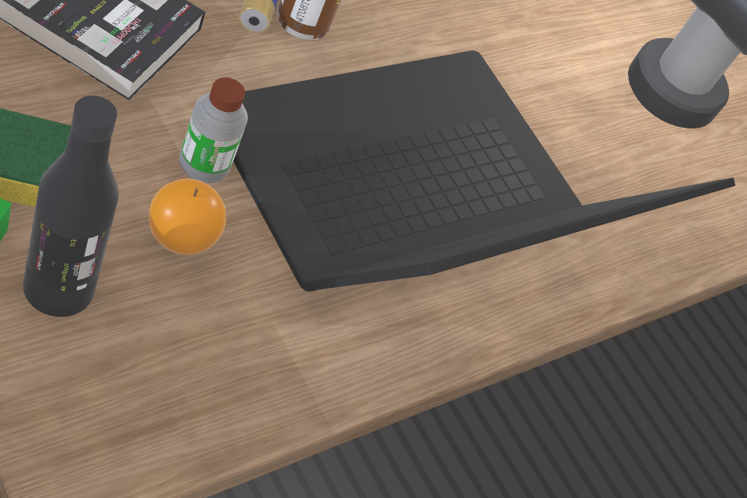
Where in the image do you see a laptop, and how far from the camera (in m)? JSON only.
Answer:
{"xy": [409, 173], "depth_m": 1.218}

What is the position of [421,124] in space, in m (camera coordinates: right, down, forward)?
(0.050, -0.130, 1.265)

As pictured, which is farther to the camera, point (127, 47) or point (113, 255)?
point (127, 47)

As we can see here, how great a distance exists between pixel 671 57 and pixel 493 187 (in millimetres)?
308

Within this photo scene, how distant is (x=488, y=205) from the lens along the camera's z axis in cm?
122.8

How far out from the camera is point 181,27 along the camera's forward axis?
3.986ft

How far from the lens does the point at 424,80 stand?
1.30 m

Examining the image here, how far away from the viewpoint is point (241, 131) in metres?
1.10

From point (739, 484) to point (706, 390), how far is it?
18.0 centimetres

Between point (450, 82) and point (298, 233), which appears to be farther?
point (450, 82)

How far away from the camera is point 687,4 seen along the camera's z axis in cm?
156.4

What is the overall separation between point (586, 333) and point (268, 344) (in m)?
0.33

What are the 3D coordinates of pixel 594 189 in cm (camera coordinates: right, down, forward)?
(24.1, -6.5, 131.0)

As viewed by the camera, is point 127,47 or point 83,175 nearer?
point 83,175

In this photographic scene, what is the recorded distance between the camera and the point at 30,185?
104.4cm

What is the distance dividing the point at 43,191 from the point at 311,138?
1.173 feet

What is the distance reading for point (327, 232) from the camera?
1141 millimetres

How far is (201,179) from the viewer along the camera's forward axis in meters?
1.14
